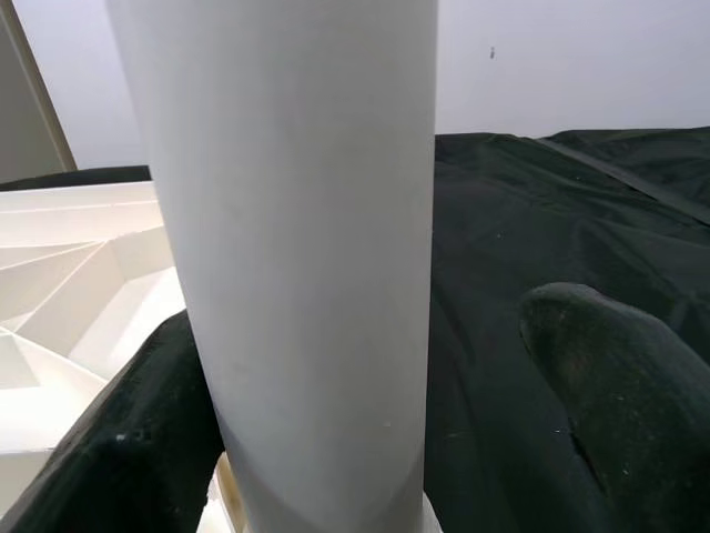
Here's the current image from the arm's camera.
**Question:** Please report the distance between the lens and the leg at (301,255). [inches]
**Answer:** 2.1

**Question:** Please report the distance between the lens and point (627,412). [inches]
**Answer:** 2.6

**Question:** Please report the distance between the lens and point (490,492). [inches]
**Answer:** 7.2

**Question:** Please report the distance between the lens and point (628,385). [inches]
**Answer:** 2.6

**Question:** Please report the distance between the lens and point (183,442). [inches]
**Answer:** 2.5

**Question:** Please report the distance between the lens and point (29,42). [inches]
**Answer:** 20.7

